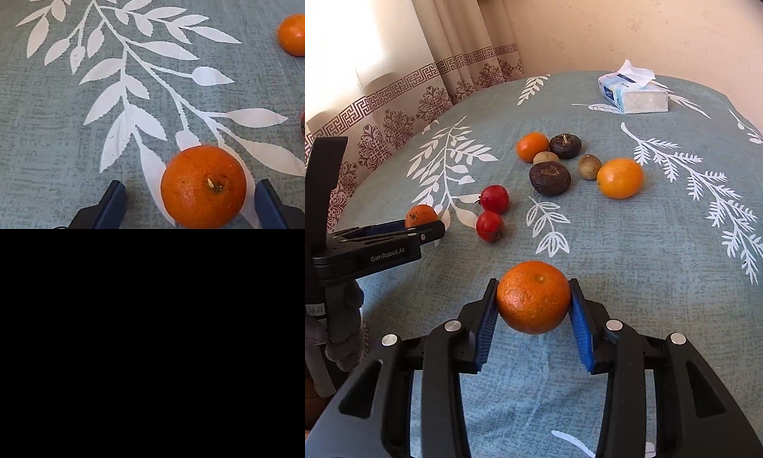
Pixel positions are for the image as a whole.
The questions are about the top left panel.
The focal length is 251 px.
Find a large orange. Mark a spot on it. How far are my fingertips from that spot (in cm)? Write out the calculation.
Where the fingertips would meet: pixel (189, 185), depth ≈ 13.1 cm
Large orange: pixel (203, 187), depth ≈ 9.7 cm
Forward = object depth − fingertip depth = 9.7 − 13.1 = -3.4 cm
Right of the fingertips ≈ 0.6 cm
Down from the fingertips ≈ -0.8 cm
Straight-line distance = √(forward² + right² + down²) = √((-3.4)² + 0.6² + (-0.8)²) = 3.5 cm
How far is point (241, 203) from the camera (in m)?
0.105
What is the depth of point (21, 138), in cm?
13.0
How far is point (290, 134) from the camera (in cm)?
15.1
